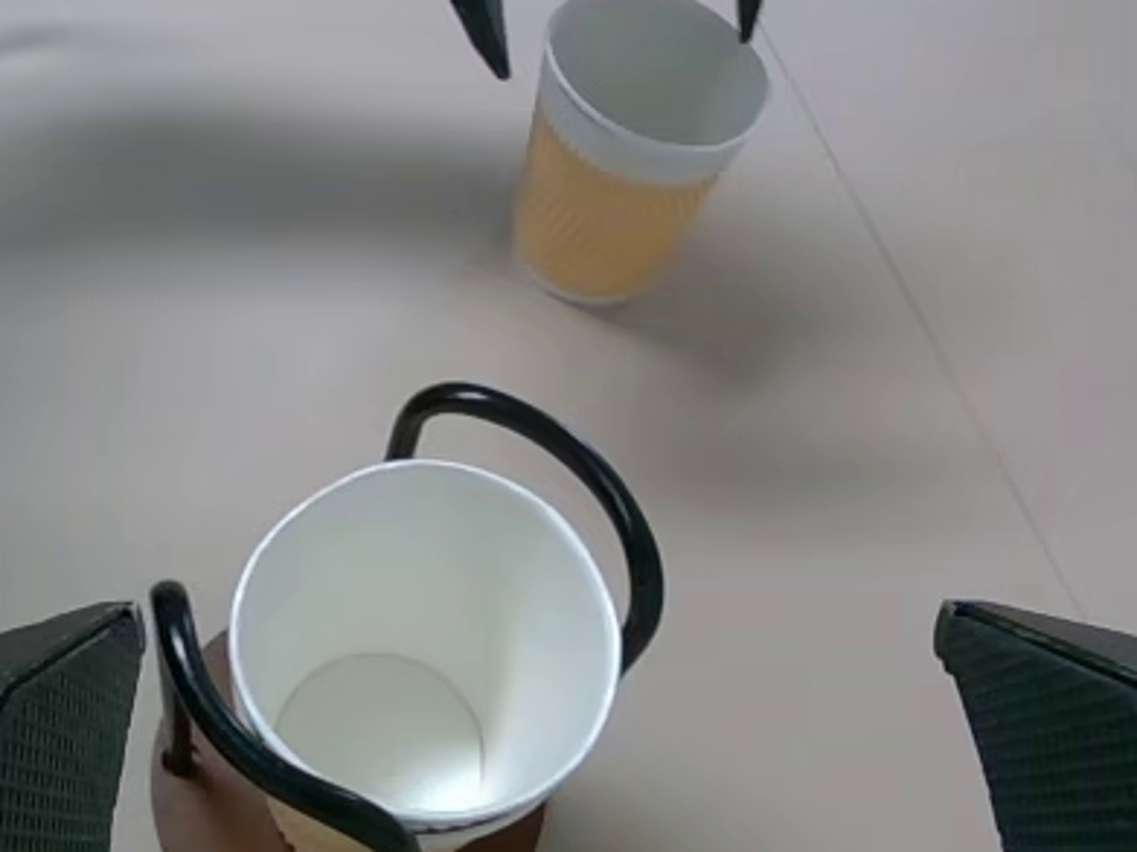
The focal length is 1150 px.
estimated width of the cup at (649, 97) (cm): 5.9
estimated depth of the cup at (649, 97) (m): 0.374
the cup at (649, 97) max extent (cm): 10.1
